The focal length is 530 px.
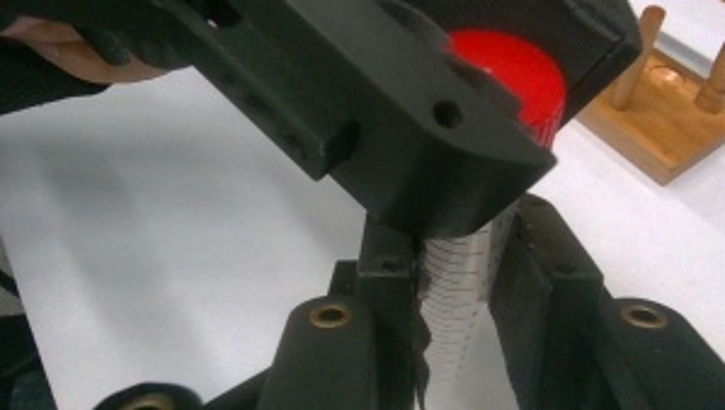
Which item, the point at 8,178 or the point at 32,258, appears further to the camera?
the point at 8,178

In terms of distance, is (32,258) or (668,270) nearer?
(668,270)

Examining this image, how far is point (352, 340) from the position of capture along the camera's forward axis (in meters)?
0.066

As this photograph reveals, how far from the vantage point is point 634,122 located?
0.260 m

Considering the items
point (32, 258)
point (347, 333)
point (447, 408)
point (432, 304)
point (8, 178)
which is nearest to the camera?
point (347, 333)

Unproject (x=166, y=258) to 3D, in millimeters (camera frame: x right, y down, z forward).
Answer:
(-90, 25, 252)

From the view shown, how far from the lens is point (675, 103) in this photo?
26.5 cm

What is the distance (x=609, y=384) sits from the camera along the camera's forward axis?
6.7 centimetres

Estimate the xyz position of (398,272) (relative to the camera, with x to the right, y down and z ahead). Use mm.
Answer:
(5, 10, 75)

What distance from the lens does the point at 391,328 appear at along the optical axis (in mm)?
76

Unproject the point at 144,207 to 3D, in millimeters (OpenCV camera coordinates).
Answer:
(-108, 1, 271)

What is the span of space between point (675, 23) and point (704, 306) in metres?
0.209

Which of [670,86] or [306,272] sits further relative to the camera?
[670,86]

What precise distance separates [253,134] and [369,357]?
0.814 feet

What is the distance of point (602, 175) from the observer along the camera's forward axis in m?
0.260

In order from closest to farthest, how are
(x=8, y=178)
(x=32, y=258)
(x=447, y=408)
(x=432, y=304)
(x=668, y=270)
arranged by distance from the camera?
(x=432, y=304) < (x=447, y=408) < (x=668, y=270) < (x=32, y=258) < (x=8, y=178)

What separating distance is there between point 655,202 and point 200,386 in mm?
223

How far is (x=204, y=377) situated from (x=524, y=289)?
170 millimetres

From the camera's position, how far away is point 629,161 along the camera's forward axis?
26.4 cm

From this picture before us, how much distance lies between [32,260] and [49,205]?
0.033m

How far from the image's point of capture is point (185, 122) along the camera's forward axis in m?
0.306

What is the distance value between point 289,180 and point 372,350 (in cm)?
21.6

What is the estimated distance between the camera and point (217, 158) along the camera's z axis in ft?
0.944
